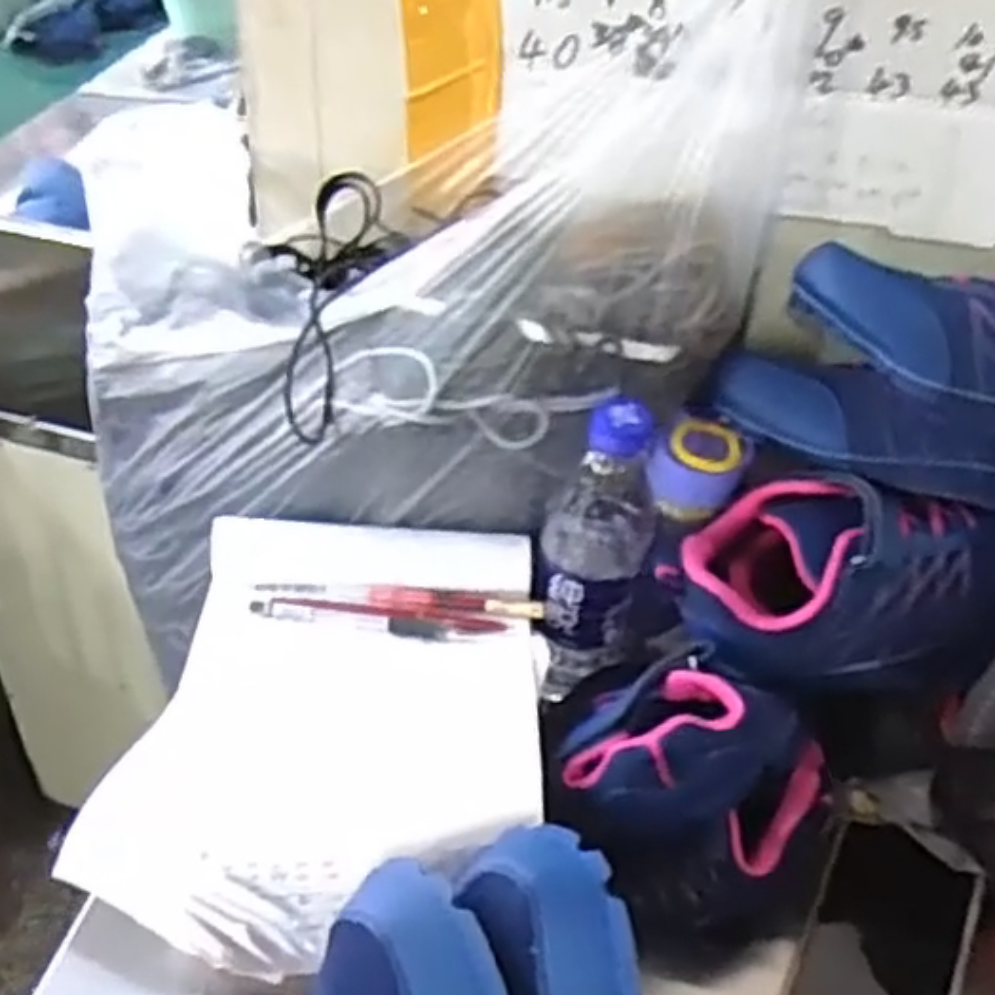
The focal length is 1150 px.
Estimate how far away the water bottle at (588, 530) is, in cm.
68.3
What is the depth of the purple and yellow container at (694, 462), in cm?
66.2
